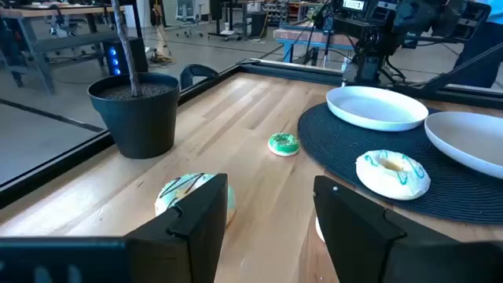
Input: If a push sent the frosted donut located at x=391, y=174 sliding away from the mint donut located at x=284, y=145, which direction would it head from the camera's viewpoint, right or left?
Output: right
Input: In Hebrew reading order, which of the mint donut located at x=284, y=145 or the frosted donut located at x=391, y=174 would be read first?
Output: the frosted donut
